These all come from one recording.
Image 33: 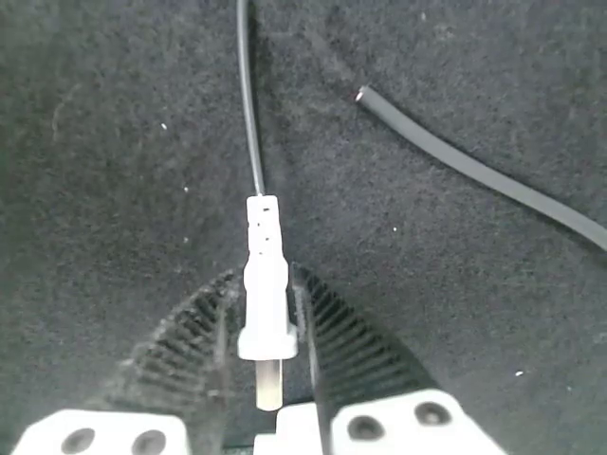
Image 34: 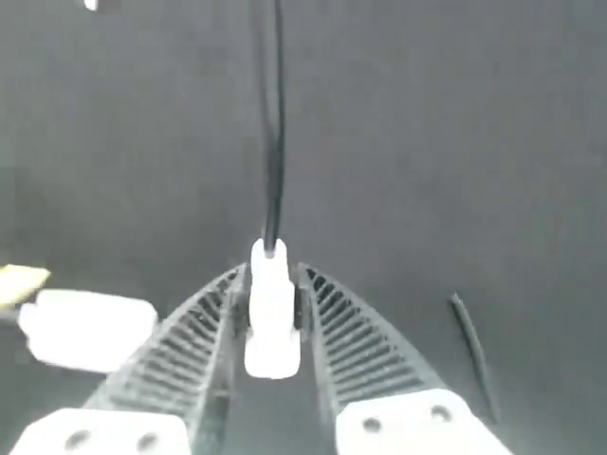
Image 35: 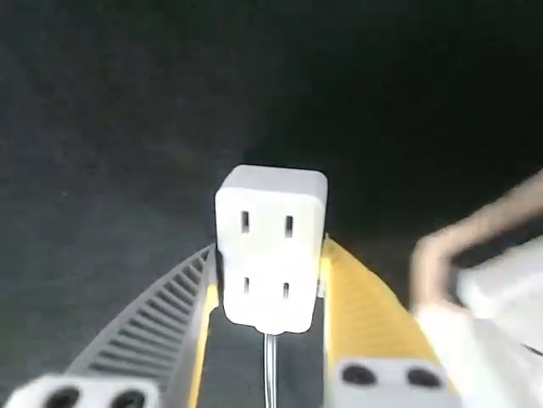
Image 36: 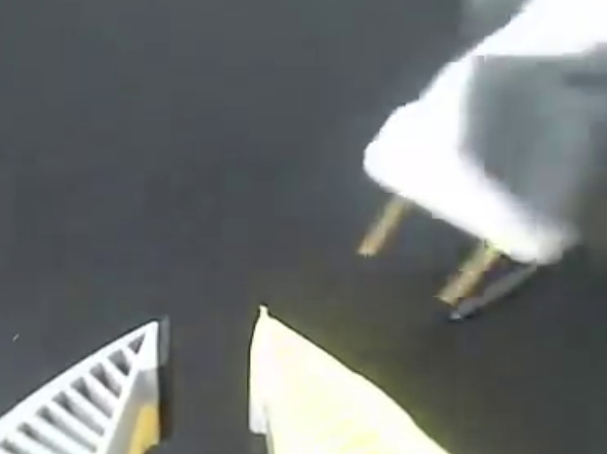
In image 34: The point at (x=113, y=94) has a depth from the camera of 0.217 meters.
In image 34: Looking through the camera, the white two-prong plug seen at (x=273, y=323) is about 0.124 meters away.
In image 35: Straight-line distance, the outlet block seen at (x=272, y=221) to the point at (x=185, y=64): 0.062 meters.
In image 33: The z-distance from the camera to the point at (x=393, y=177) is 0.121 meters.
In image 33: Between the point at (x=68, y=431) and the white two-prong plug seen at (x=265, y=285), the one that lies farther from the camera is the white two-prong plug seen at (x=265, y=285).
